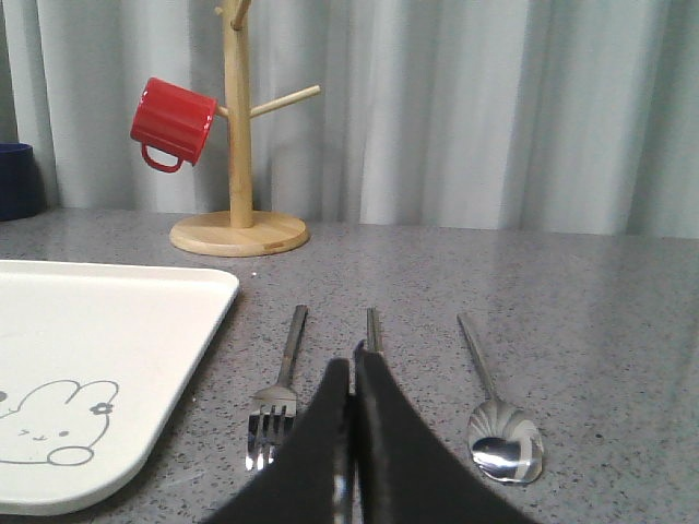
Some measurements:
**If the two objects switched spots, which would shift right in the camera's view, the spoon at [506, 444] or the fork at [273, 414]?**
the fork

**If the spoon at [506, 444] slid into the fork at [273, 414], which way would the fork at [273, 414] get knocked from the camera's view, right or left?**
left

